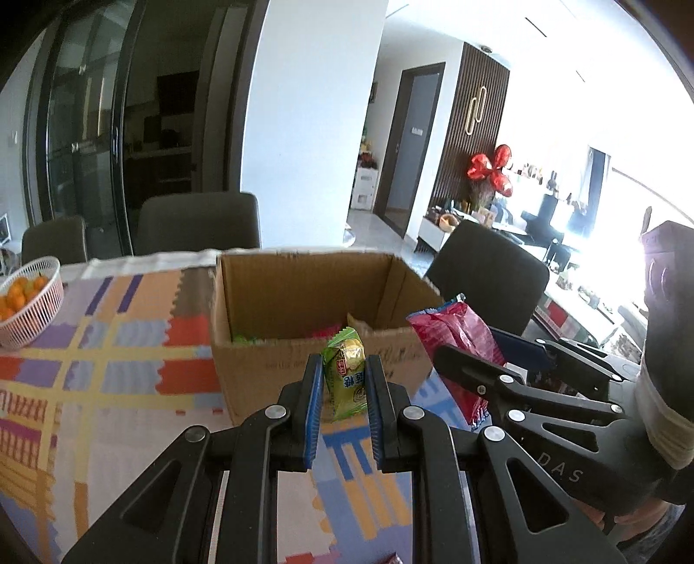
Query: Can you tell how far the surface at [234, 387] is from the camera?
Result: 0.21 m
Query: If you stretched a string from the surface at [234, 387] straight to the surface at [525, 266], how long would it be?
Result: 0.76 m
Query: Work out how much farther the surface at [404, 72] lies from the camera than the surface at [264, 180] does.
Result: 1.25 m
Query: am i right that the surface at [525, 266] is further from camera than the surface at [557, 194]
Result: no
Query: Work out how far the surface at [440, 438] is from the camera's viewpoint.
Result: 0.07 m
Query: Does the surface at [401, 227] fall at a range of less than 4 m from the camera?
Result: yes
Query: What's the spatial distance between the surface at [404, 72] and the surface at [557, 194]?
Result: 2.59 m
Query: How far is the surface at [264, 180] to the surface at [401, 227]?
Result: 2.24 m
